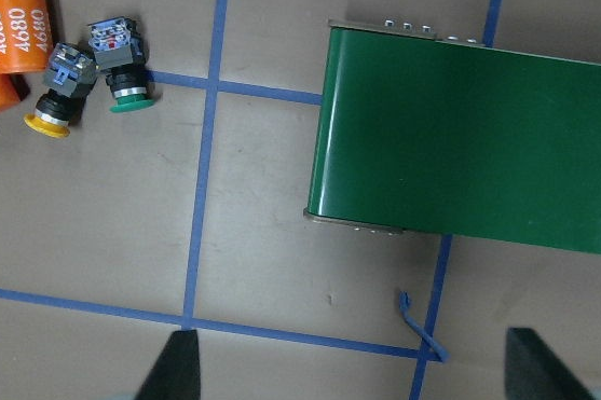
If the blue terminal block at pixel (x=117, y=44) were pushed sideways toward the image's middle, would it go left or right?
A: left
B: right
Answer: B
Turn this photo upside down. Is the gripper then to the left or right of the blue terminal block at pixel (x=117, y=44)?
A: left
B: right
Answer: A
